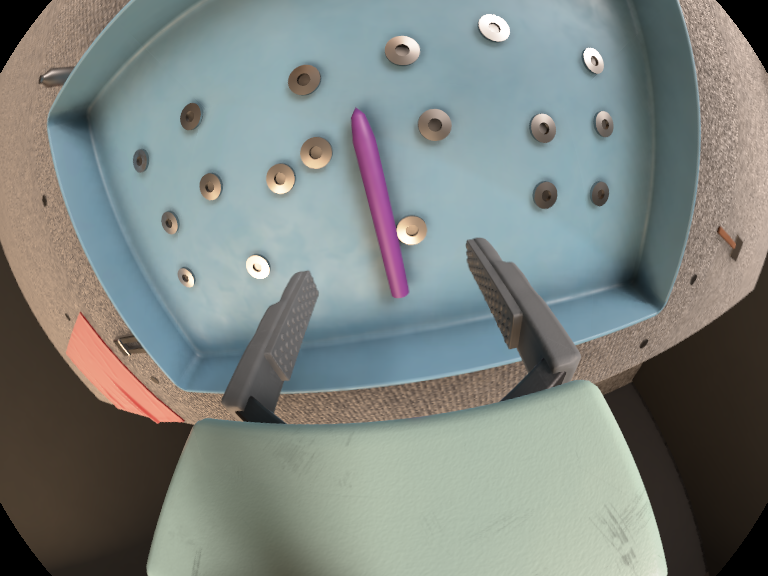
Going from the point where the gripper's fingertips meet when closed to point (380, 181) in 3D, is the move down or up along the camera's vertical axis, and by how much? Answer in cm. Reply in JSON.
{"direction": "up", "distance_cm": 6.4}

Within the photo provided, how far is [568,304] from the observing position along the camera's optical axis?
0.237 m

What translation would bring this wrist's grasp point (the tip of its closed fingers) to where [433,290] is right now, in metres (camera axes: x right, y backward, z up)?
(0.043, -0.106, -0.013)

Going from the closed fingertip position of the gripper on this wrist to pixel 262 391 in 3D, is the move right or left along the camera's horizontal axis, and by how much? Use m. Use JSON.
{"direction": "left", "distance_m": 0.044}

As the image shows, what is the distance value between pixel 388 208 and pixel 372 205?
0.012 m

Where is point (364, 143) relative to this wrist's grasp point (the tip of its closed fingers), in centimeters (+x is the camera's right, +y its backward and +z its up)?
(-1.5, -2.4, 8.6)

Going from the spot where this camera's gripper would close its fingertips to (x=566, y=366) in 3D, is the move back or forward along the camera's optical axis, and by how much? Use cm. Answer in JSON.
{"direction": "back", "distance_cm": 8.0}

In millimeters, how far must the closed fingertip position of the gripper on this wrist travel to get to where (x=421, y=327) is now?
143

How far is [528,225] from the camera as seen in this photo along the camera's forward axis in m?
0.203

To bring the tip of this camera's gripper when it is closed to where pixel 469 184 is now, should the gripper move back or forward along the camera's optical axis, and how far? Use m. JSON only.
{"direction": "forward", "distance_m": 0.052}

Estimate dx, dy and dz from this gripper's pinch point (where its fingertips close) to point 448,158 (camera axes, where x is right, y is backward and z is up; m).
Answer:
(0.045, -0.042, 0.085)

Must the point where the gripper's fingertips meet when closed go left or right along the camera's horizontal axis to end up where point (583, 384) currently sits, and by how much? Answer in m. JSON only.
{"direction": "right", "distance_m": 0.032}

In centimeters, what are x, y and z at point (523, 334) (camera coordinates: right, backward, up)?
(4.4, -7.6, -1.5)

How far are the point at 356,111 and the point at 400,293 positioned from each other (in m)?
0.147

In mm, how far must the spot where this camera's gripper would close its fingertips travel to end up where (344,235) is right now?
91

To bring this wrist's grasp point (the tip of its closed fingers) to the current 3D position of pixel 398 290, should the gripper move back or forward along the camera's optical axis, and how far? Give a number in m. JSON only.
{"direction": "forward", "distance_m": 0.087}

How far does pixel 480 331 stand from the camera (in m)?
0.243

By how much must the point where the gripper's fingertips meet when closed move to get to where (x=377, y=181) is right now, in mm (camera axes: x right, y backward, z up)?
(-7, -39, 63)

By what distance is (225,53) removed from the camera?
0.121 meters

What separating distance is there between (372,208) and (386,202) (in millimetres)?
11
